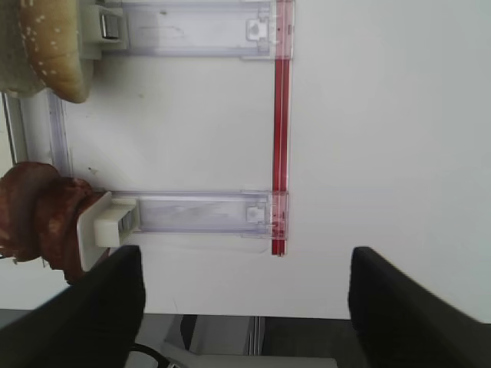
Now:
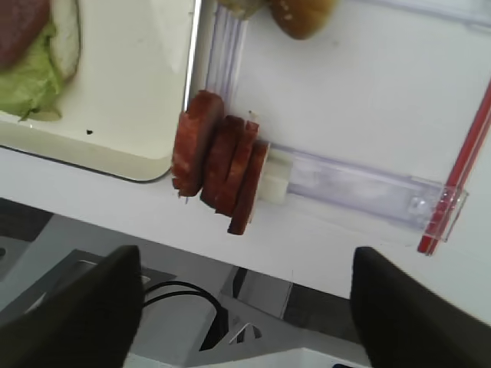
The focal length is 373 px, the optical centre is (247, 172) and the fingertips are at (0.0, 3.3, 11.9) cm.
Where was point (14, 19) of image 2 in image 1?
out of view
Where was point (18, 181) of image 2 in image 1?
out of view
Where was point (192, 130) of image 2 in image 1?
[3, 201]
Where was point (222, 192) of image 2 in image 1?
[48, 249]
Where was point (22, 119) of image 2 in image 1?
out of view
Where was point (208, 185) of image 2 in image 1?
[42, 246]
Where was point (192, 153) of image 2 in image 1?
[7, 222]
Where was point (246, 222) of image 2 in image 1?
[81, 270]
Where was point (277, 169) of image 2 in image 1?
[115, 213]
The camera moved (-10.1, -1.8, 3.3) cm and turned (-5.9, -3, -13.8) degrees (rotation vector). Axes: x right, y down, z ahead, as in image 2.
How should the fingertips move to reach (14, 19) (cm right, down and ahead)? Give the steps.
In image 1: out of view, so can't triangulate
Depth by eye ≈ 23.3 cm
Right of the camera ≈ -14.4 cm
Down from the camera ≈ -9.5 cm
Offset = (right, down, depth) - fingertips = (-14.4, -9.5, 23.3) - (0.0, 3.3, 11.9) = (-14.4, -12.8, 11.4) cm
If I closed now, would that point be between the fingertips? no
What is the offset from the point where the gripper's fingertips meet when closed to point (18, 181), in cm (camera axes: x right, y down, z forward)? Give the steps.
In image 1: out of view, so can't triangulate
Depth by eye ≈ 30.8 cm
Right of the camera ≈ -18.6 cm
Down from the camera ≈ 0.7 cm
Offset = (right, down, depth) - fingertips = (-18.6, 0.7, 30.8) - (0.0, 3.3, 11.9) = (-18.6, -2.6, 18.9) cm
If I closed now, would that point be between the fingertips? no
